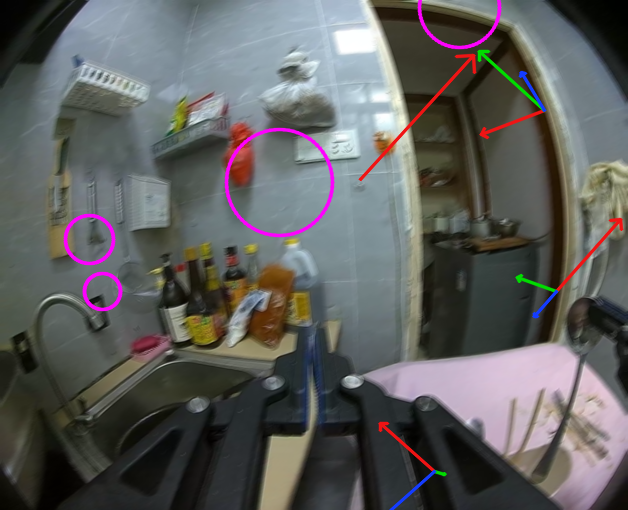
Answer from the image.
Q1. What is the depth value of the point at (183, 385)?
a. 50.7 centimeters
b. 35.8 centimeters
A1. a. 50.7 centimeters

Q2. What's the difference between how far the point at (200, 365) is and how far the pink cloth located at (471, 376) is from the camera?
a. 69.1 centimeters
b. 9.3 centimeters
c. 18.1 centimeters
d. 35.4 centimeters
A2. c. 18.1 centimeters

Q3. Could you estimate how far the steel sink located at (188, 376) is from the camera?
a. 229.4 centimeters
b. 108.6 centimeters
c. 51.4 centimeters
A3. c. 51.4 centimeters

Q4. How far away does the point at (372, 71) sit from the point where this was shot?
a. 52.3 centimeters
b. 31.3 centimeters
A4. a. 52.3 centimeters

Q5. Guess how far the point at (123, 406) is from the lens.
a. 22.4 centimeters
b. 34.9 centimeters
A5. b. 34.9 centimeters

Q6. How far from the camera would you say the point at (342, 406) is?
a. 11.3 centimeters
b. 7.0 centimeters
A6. b. 7.0 centimeters

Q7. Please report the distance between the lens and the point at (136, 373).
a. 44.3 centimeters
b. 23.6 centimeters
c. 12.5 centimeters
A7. a. 44.3 centimeters

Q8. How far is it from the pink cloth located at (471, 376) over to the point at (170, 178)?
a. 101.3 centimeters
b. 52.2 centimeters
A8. a. 101.3 centimeters

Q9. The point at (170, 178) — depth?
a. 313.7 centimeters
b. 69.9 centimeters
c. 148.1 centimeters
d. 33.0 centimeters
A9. b. 69.9 centimeters

